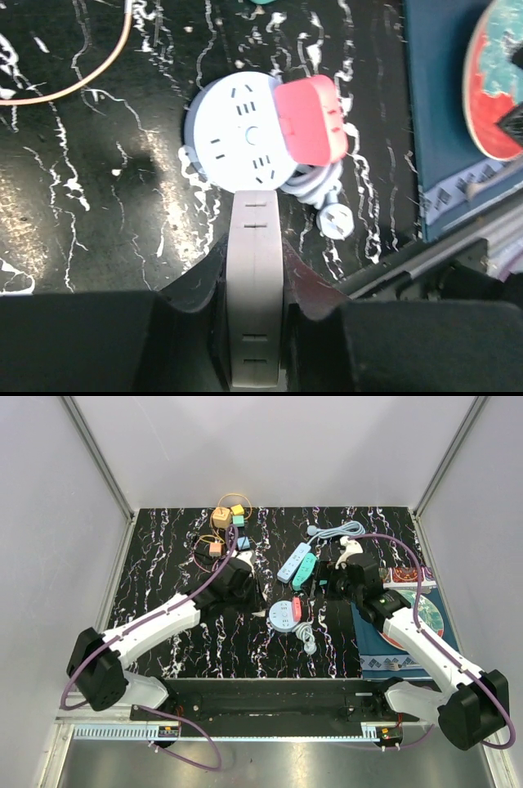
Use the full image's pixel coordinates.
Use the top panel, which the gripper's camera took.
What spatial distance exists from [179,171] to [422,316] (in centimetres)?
25.3

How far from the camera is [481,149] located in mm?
412

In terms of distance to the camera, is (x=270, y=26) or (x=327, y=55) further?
(x=327, y=55)

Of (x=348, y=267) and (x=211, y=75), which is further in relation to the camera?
(x=348, y=267)

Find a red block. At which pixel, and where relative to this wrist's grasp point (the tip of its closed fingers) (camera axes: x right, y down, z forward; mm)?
[309, 121], offset (36, -76, 85)

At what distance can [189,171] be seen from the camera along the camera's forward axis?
10.73 inches

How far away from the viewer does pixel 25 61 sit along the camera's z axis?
20.8 cm

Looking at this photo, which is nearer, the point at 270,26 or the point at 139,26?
the point at 139,26

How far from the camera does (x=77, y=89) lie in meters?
0.224

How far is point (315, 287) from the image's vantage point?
84mm

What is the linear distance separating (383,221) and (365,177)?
2.65 inches

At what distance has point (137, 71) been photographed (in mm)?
240

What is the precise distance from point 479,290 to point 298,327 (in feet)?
1.466

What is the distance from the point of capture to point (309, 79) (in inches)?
8.71

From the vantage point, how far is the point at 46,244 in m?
0.234

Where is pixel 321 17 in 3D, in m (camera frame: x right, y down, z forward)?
(0.056, -0.173, 0.302)

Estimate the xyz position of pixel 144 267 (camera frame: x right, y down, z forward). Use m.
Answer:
(-0.101, 0.058, 0.270)

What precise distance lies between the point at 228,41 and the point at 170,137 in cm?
9.4
